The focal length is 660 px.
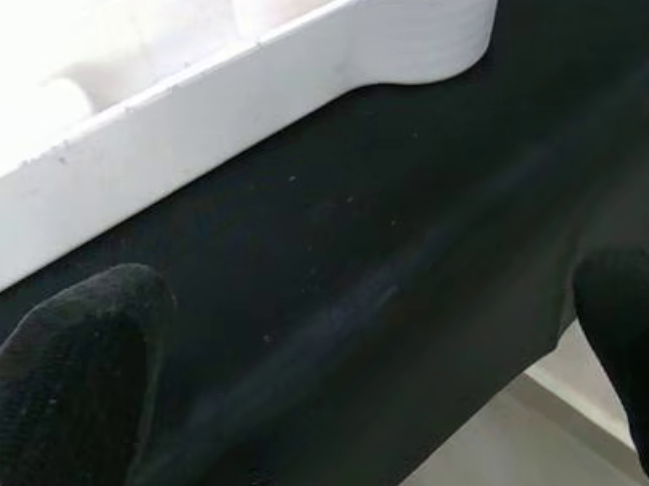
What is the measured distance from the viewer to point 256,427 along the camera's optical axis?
0.165 metres

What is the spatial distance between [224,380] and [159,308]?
7.5 centimetres

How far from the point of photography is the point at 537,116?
21.7cm

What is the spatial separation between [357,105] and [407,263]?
0.224 ft

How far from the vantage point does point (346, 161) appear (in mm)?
211

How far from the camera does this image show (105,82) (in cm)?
20.7

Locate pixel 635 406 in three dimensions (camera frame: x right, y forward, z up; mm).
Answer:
(41, 85, -21)

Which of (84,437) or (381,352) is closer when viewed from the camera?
(84,437)

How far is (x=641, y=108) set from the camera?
0.224 m

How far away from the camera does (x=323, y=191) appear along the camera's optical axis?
204mm

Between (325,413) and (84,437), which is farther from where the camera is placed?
(325,413)

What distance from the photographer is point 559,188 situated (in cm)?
20.9

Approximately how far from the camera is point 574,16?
0.249 meters

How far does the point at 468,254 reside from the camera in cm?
19.4

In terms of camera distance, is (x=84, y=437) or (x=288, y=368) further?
(x=288, y=368)

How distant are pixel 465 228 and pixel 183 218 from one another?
0.280ft

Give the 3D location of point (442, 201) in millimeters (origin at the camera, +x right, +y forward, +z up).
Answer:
(36, 199, 13)

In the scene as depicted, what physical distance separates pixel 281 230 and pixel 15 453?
5.45 inches

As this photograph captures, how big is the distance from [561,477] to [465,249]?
29.85 inches

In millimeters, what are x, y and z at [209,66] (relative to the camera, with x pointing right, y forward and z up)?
(-34, 191, 52)

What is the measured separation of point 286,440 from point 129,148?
0.093 m
